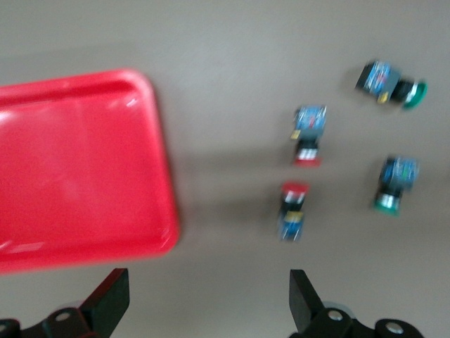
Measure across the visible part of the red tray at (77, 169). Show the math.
Physical size ≈ 27.0 cm
Edge pixels: (70, 77), (91, 262)
Size in the image = √((91 − 70)² + (262 − 77)²) = 186 px
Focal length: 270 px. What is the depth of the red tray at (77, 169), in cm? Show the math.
Depth = focal length × physical size / size in the image = 270 × 27.0 / 186 = 39.2 cm
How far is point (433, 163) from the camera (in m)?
0.399
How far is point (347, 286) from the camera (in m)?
0.454
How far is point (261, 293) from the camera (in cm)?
45.8
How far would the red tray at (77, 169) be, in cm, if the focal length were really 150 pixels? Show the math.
Depth = focal length × physical size / size in the image = 150 × 27.0 / 186 = 21.8 cm
